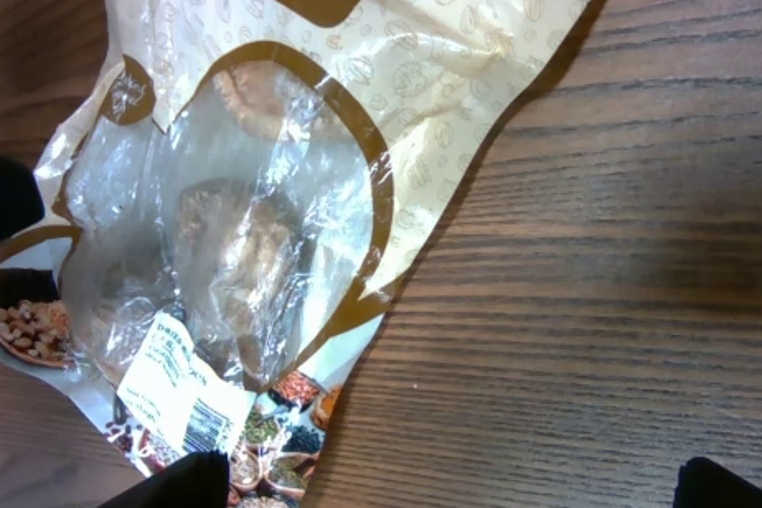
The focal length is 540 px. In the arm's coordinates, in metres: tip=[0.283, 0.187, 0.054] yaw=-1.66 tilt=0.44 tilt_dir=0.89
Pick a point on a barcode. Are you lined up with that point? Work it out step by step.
Barcode: at (206, 426)
Going straight down, the gripper lands at: (534, 370)
Error right in the picture ≈ -0.109 m
Error up in the picture ≈ -0.030 m
Picture right, in the arm's axes = (cos(yaw), sin(yaw)) = (cos(-1.66), sin(-1.66)) = (-0.089, -0.996)
Picture up, in the arm's axes = (-sin(yaw), cos(yaw)) = (0.996, -0.089)
Move = error right × picture right + error up × picture up = -0.109 × (-0.089, -0.996) + (-0.030) × (0.996, -0.089) = (-0.020, 0.111) m
Goal = tip + move = (0.283, 0.187) + (-0.020, 0.111) = (0.263, 0.298) m
Length of the move = √((-0.020)² + 0.111²) = 0.113 m
Lined up (within 0.02 m)? 0.113 ≥ 0.02, so no
